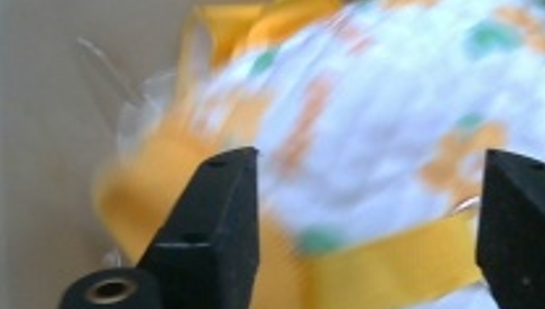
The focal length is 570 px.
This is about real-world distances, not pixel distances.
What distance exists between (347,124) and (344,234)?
0.030 meters

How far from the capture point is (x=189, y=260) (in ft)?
0.246

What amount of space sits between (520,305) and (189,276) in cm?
5.1

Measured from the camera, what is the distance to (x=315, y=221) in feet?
0.509

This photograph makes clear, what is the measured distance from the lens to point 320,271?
0.153m

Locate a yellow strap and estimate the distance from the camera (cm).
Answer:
[383,271], 15.1 cm

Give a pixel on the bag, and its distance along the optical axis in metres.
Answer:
(417, 111), 0.158 metres

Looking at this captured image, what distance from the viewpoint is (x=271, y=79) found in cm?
16.4

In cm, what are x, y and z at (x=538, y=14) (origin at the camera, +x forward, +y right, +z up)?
(18.0, 8.7, 4.6)

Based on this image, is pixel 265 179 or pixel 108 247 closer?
pixel 265 179

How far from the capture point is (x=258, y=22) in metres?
0.197

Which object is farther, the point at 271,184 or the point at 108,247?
the point at 108,247

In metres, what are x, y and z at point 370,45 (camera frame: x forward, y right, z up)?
(0.159, 0.028, 0.031)

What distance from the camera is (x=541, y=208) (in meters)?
0.079

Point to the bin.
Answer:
(9,111)

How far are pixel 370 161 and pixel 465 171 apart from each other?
2.8 centimetres

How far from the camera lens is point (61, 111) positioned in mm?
188

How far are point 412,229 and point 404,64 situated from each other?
0.046 meters

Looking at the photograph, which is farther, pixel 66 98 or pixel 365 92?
pixel 66 98

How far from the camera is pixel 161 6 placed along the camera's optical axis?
202 millimetres
